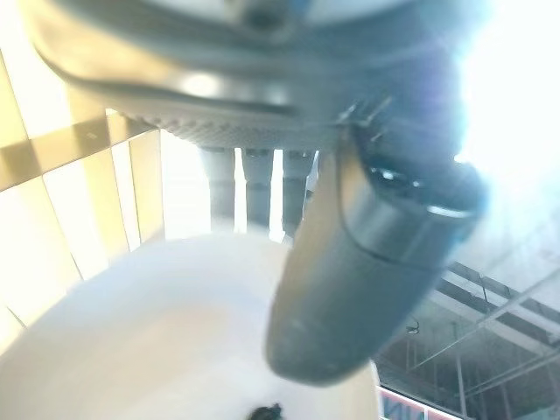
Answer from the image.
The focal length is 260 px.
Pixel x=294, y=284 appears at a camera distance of 0.06 m.
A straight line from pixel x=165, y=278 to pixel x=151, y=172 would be 0.87 m long.
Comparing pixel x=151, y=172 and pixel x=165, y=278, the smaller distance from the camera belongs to pixel x=165, y=278.
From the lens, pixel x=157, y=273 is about 0.07 m away.
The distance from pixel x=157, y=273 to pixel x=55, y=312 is 0.02 m.
